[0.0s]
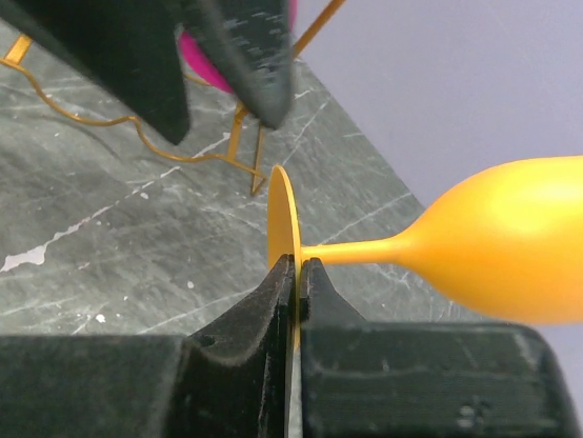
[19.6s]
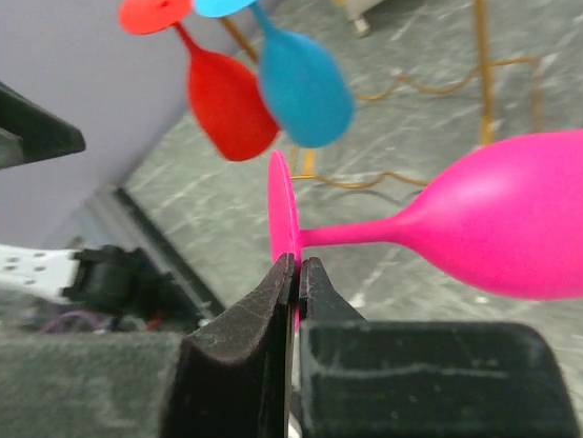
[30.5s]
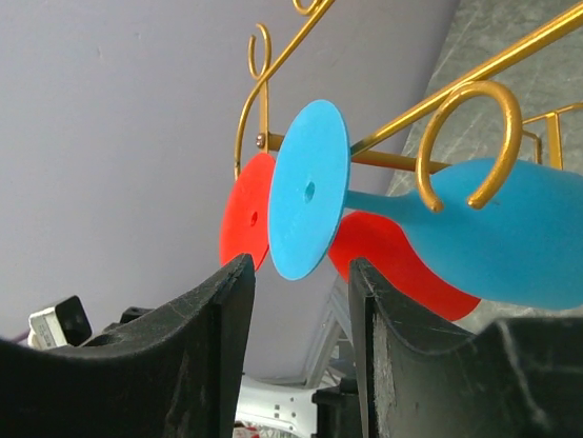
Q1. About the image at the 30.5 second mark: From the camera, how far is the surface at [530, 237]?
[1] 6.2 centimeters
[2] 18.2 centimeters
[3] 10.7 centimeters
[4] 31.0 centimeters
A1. [2] 18.2 centimeters

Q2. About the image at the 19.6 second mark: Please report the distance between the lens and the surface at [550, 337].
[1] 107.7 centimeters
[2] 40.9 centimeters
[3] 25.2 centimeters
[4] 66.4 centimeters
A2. [2] 40.9 centimeters

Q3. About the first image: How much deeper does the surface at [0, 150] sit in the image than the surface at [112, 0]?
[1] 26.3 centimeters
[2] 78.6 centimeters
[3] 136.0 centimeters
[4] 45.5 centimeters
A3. [1] 26.3 centimeters

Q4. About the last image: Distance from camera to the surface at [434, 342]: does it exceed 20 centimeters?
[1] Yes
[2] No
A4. [2] No

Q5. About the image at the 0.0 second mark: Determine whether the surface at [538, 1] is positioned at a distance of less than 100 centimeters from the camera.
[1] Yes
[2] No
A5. [1] Yes

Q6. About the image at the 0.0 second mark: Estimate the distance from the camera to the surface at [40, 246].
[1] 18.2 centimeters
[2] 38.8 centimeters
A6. [2] 38.8 centimeters

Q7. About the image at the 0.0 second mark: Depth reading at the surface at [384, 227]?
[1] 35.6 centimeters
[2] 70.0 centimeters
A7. [2] 70.0 centimeters

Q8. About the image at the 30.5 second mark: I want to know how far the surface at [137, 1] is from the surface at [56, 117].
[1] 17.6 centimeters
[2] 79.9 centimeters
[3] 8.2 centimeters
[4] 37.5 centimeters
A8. [1] 17.6 centimeters

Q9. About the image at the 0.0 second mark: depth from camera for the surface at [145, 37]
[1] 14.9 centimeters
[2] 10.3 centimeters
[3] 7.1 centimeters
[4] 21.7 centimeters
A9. [1] 14.9 centimeters

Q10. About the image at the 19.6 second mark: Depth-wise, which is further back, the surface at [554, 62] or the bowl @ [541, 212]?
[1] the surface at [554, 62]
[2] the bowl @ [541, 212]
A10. [1] the surface at [554, 62]

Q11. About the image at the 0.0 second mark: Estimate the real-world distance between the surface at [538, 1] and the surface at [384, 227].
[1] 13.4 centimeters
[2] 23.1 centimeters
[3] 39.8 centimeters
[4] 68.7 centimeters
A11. [3] 39.8 centimeters

